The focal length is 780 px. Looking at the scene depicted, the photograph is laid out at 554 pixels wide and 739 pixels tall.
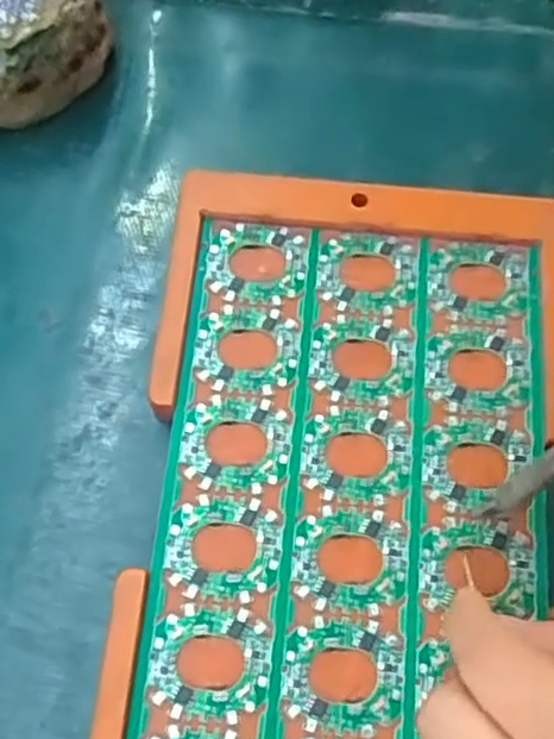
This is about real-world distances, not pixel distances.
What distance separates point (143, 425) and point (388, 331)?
0.297ft

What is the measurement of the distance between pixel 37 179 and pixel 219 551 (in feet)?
0.541

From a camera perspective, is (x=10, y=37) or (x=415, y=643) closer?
(x=415, y=643)

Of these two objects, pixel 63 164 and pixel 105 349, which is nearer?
pixel 105 349

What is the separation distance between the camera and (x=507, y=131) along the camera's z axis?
12.57 inches

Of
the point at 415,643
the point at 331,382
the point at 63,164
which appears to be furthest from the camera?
the point at 63,164

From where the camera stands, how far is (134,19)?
33.6cm

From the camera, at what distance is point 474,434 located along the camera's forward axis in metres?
0.255

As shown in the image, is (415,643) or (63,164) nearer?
(415,643)

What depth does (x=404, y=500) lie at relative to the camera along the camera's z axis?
0.804 ft

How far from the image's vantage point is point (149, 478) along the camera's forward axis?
259mm

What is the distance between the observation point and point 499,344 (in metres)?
0.268

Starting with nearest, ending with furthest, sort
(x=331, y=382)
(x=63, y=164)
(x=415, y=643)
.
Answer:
(x=415, y=643), (x=331, y=382), (x=63, y=164)

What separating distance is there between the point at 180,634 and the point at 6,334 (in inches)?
4.91

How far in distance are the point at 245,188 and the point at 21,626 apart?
0.551ft

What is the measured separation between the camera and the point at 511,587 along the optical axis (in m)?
0.234

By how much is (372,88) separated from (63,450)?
0.633 ft

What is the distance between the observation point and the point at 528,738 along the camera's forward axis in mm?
160

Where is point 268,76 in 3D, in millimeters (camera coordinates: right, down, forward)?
(-4, -120, 330)

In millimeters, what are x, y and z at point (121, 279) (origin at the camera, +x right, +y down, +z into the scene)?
(-57, -32, 291)

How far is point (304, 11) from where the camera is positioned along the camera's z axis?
343mm

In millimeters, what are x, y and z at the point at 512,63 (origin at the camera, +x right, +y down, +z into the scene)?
(98, -126, 331)

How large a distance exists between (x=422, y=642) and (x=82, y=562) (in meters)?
0.110
